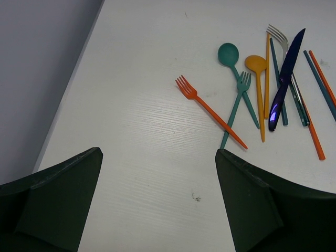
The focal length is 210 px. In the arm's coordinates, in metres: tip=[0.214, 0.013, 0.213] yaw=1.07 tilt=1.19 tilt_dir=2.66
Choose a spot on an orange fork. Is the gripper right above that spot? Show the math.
Orange fork: pixel (210, 111)
Going straight down, the gripper lands at: (168, 176)
Offset right in the picture ≈ 0.075 m
Offset up in the picture ≈ 0.113 m
Picture right, in the arm's axes = (cos(yaw), sin(yaw)) = (cos(1.07), sin(1.07)) = (0.480, 0.877)
Picture up, in the arm's axes = (-sin(yaw), cos(yaw)) = (-0.877, 0.480)
Move = offset right · picture right + offset up · picture up = 0.075 · (0.480, 0.877) + 0.113 · (-0.877, 0.480) = (-0.063, 0.120) m
Target = tip + move = (0.214, 0.013) + (-0.063, 0.120) = (0.151, 0.133) m
Length of the move = √((-0.063)² + 0.120²) = 0.136 m
Lined up (within 0.02 m)? 0.136 ≥ 0.02, so no
